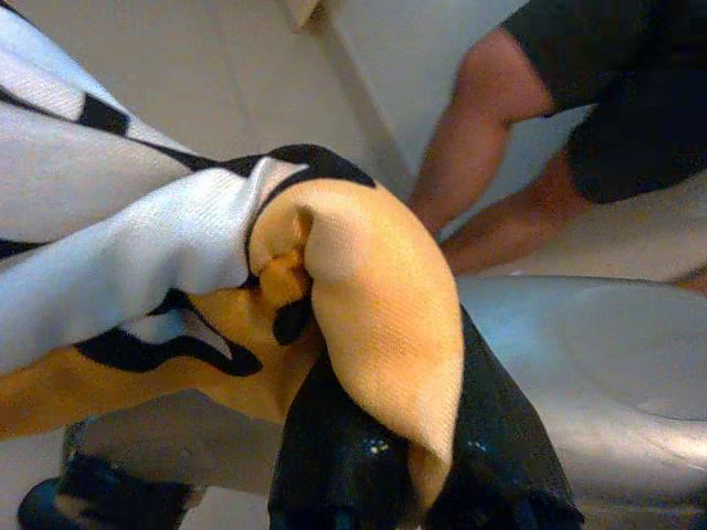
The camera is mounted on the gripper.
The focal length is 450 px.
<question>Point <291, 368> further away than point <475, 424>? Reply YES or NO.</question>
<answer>YES</answer>
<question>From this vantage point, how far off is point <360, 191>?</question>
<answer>~61 mm</answer>
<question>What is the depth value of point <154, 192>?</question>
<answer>~65 mm</answer>
